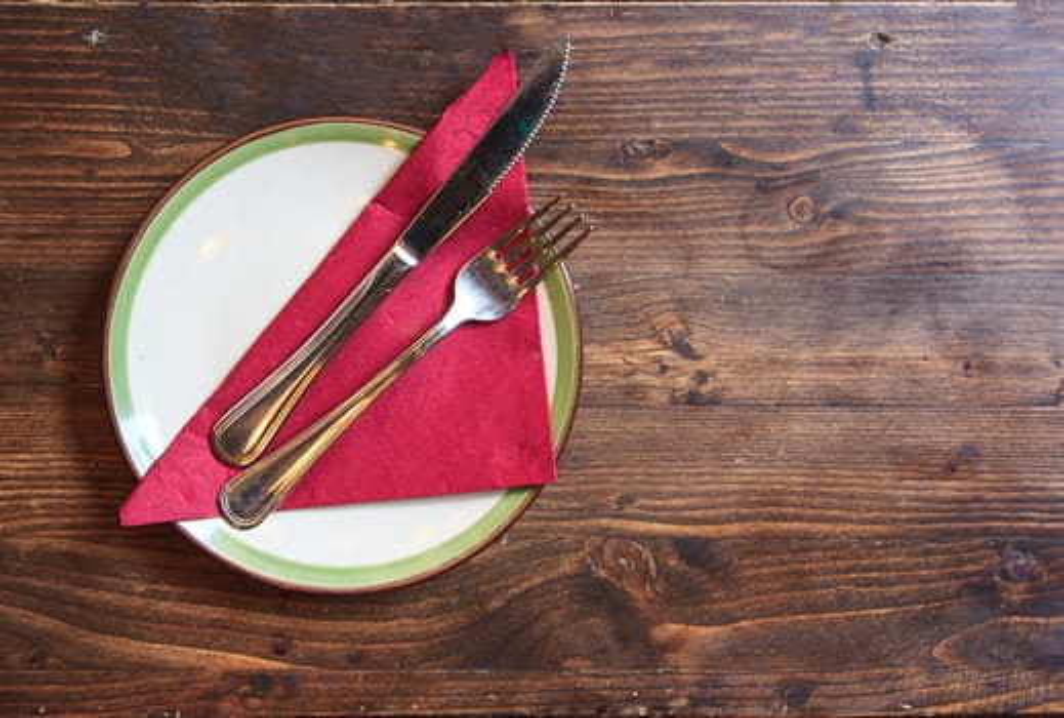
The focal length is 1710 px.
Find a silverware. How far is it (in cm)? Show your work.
Position in the image: (396, 263)
Endpoints: (224, 460), (568, 42)
Apparent size = √((568 - 224)² + (460 - 42)²) = 541 px
Physical size ≈ 22.6 cm
Depth = focal length · physical size / apparent size = 1710 · 22.6 / 541 = 71.4 cm
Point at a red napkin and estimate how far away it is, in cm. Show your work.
Position in the image: (433, 399)
Endpoints: (199, 517), (511, 58)
Apparent size = √((511 - 199)² + (517 - 58)²) = 555 px
Physical size ≈ 23.6 cm
Depth = focal length · physical size / apparent size = 1710 · 23.6 / 555 = 72.7 cm
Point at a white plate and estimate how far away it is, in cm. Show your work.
Position in the image: (236, 296)
Endpoints: (199, 169), (404, 583)
Apparent size = √((404 - 199)² + (583 - 169)²) = 462 px
Physical size ≈ 19.6 cm
Depth = focal length · physical size / apparent size = 1710 · 19.6 / 462 = 72.5 cm
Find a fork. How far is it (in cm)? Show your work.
Position in the image: (468, 304)
Endpoints: (226, 517), (575, 210)
Apparent size = √((575 - 226)² + (517 - 210)²) = 465 px
Physical size ≈ 19.7 cm
Depth = focal length · physical size / apparent size = 1710 · 19.7 / 465 = 72.4 cm
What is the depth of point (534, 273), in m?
0.723
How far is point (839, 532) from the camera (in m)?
0.763
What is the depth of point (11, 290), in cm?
74.2
